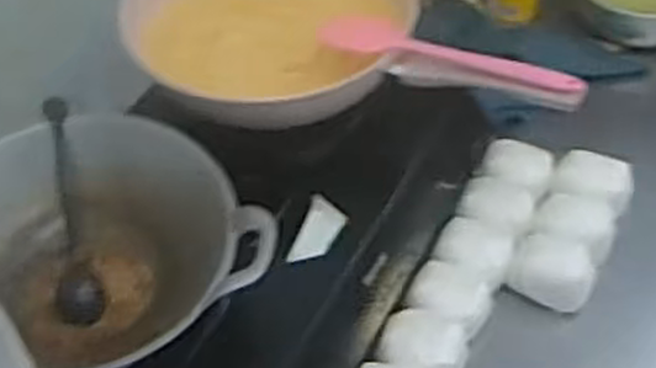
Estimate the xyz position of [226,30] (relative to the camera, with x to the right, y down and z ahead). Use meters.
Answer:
(-0.108, -0.164, 1.017)

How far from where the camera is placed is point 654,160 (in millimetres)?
1097

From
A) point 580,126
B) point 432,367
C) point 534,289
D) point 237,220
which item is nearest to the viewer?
point 237,220

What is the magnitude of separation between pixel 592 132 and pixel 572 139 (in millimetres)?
25

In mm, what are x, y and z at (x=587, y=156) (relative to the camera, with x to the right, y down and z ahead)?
(299, -31, 1071)

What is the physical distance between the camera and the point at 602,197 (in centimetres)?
102.3

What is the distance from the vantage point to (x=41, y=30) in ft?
4.026

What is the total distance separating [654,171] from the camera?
108.9cm

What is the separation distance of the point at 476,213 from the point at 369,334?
0.200 m

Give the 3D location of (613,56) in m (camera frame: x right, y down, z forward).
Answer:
(0.366, -0.164, 1.198)

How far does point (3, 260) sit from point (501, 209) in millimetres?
516

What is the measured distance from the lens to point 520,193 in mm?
1039

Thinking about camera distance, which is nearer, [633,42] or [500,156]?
[500,156]

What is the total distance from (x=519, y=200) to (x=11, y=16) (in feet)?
2.199

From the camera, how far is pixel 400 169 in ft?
3.260

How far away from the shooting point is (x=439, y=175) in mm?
1017

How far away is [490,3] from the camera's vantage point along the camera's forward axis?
1259mm

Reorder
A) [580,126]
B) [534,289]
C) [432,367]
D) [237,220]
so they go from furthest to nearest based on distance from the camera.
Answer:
[580,126] > [534,289] > [432,367] > [237,220]

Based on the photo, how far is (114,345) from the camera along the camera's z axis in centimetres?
81.8

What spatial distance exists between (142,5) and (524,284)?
19.56 inches

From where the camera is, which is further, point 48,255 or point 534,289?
point 534,289

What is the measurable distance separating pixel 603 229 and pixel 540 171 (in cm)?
10.5
